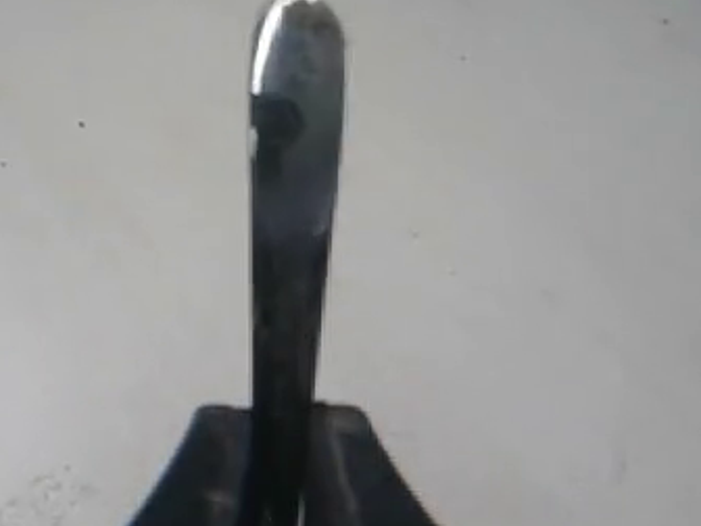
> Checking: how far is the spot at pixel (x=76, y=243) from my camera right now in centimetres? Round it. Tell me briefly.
About 33 centimetres from the camera.
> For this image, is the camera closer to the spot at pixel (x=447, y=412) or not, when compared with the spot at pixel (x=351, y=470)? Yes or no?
No
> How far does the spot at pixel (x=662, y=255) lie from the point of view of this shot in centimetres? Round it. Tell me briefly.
Estimated at 39 centimetres.
